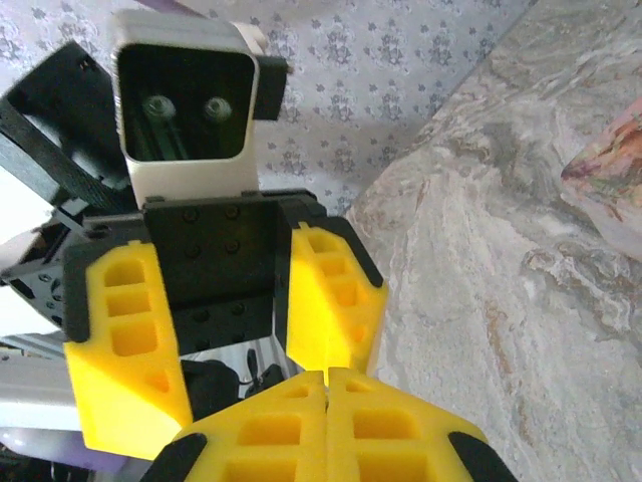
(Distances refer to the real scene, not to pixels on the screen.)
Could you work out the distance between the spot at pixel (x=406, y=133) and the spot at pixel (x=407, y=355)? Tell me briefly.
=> Roughly 41.6 cm.
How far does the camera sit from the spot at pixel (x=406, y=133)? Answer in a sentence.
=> That's 67.6 cm.
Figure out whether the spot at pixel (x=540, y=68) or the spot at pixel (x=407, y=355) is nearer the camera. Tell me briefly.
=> Should be the spot at pixel (x=407, y=355).
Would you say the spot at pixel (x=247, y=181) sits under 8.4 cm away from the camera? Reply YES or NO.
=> NO.
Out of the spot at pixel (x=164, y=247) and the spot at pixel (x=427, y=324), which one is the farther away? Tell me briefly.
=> The spot at pixel (x=427, y=324), I'd say.
